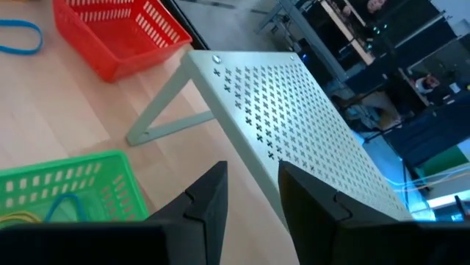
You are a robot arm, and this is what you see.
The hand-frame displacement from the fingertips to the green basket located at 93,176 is five inches to the left, two inches down and four inches forward.
